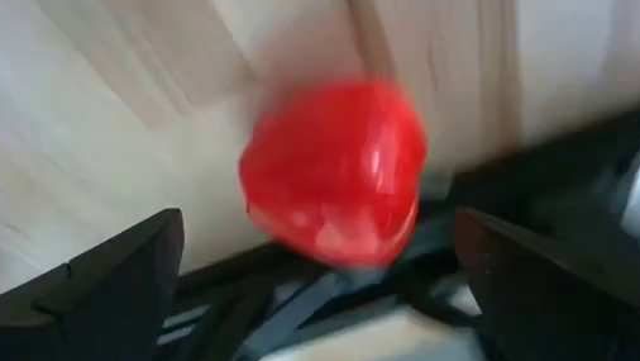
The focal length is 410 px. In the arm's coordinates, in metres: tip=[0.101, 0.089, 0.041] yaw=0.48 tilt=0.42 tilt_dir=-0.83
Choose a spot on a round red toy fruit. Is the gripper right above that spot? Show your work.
Round red toy fruit: at (334, 155)
Where the gripper would land: (316, 158)
Offset right in the picture ~ 0.005 m
Offset up in the picture ~ 0.001 m
Picture right, in the arm's axes = (cos(yaw), sin(yaw)) = (cos(0.48), sin(0.48)) = (0.887, 0.462)
Picture up, in the arm's axes = (-sin(yaw), cos(yaw)) = (-0.462, 0.887)
Move = offset right * picture right + offset up * picture up = 0.005 * (0.887, 0.462) + 0.001 * (-0.462, 0.887) = (0.004, 0.003) m
New position = tip + move = (0.101, 0.089) + (0.004, 0.003) = (0.105, 0.092) m
Length of the move = sqrt(0.004**2 + 0.003**2) = 0.005 m
Lined up (within 0.02 m)? 0.005 < 0.02, so yes
